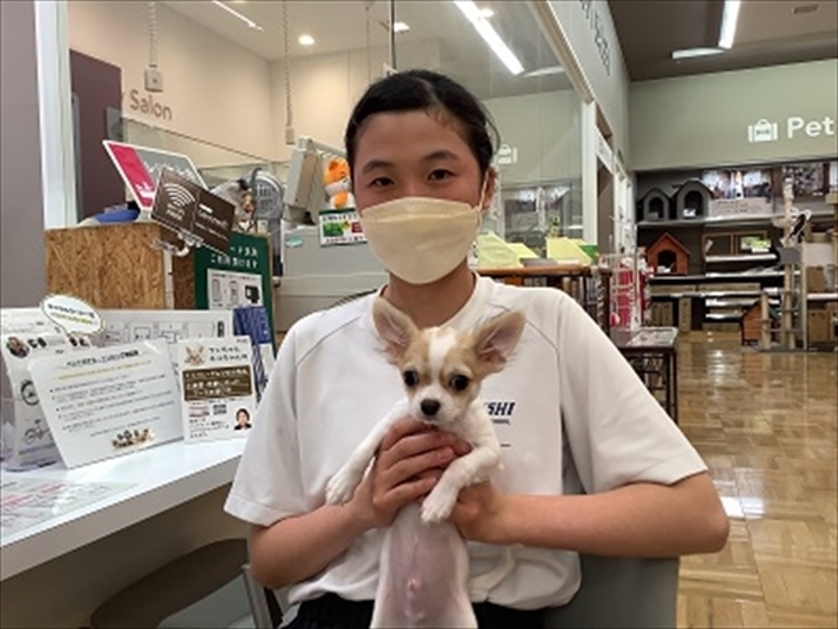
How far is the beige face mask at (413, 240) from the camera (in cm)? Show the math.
Endpoints: (359, 216), (482, 216)
True span ≈ 13.1 cm
Apparent span = 482 − 359 = 123 px
Focal length ≈ 750 px
Distance = focal length × true span ÷ apparent span = 750 × 13.1 ÷ 123 = 79.9 cm
